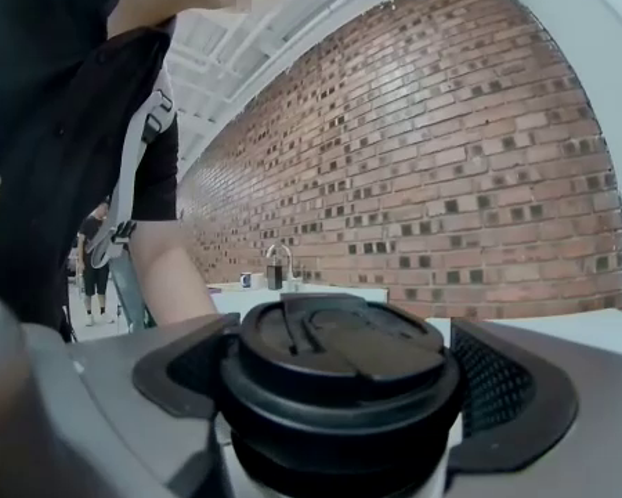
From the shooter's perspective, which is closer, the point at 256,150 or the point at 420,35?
the point at 420,35

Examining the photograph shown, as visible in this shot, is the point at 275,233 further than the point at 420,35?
Yes

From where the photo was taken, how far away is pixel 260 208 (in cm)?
145.0

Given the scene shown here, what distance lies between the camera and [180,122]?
2.443 metres

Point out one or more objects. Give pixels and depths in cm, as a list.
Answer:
- red brick wall (449, 145): 57.5 cm
- round black plastic lid (342, 381): 5.9 cm

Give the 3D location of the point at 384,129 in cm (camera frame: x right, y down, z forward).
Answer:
(30.7, -50.7, 75.8)

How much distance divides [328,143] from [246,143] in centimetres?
103.3

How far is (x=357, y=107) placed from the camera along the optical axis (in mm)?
857

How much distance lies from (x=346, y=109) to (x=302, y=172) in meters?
0.420

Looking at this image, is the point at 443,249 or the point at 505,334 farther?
the point at 443,249

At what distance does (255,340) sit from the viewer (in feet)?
0.251

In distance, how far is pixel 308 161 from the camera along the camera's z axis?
109.8 centimetres

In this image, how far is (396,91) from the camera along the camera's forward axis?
0.704 m

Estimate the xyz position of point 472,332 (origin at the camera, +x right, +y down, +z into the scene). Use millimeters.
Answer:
(68, 39, 74)

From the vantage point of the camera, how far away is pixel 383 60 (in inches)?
28.73

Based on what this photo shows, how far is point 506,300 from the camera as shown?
1.572ft

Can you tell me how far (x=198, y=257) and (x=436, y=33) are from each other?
2.998m

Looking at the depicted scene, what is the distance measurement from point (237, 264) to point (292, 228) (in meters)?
0.757
